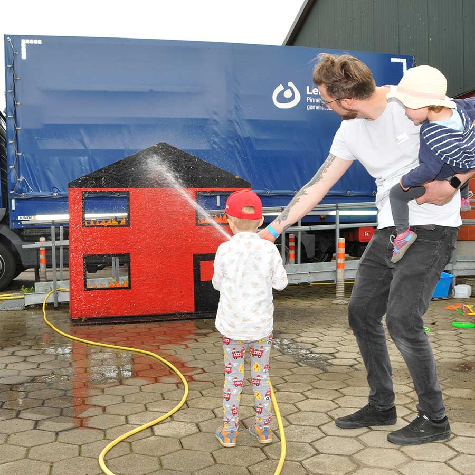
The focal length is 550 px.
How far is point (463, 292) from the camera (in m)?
8.45
